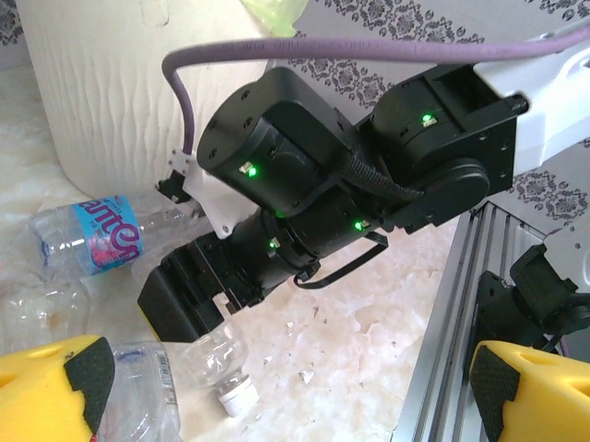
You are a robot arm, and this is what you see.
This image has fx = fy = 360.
| the spot at (73,160) depth from viewpoint | 39.7 centimetres |
| the white-capped bottle at (226,391) z distance from camera | 31.6 centimetres |
| less depth (the spot at (129,413) vs the spot at (482,270)) | the spot at (129,413) |
| the spot at (551,266) camera range | 38.4 centimetres |
| the spot at (506,405) z distance from camera | 8.1 centimetres |
| the spot at (409,215) depth (from camera) | 20.3 centimetres |
| sensor-to-spot at (500,17) distance | 55.9 centimetres |
| 3D distance between the spot at (73,160) and the white-capped bottle at (226,391) | 29.6 centimetres |
